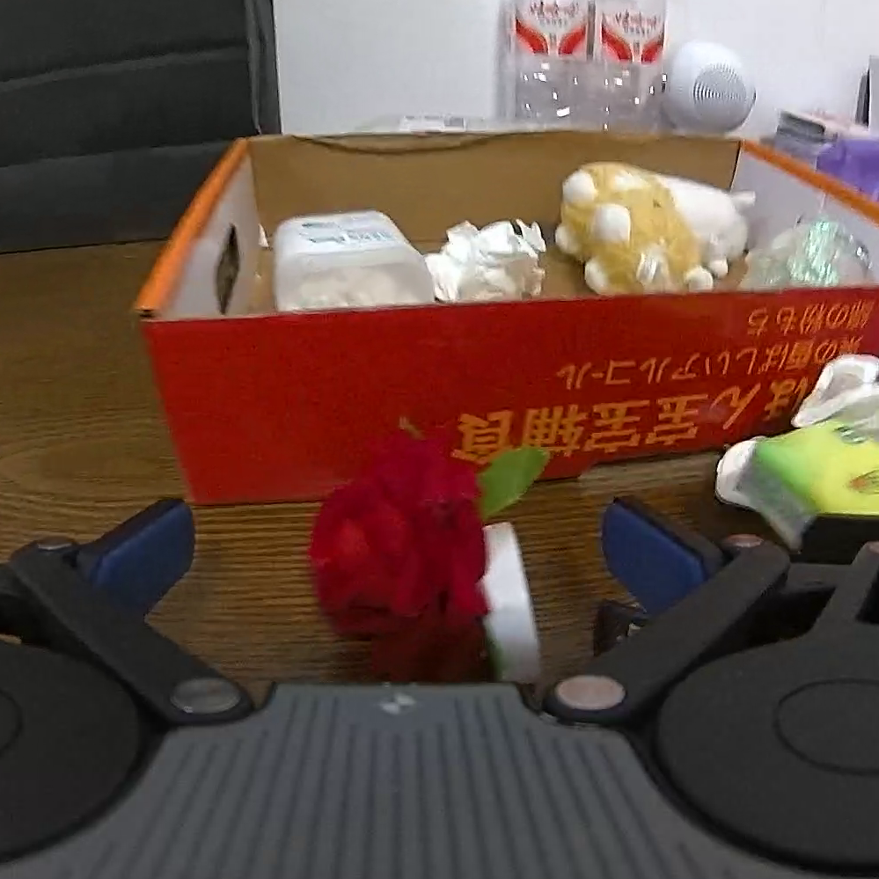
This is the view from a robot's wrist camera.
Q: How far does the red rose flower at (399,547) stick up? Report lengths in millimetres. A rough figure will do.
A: 50 millimeters
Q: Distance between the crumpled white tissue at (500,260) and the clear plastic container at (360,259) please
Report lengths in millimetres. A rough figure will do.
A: 66 millimeters
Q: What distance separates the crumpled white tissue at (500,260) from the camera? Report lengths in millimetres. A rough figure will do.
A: 293 millimeters
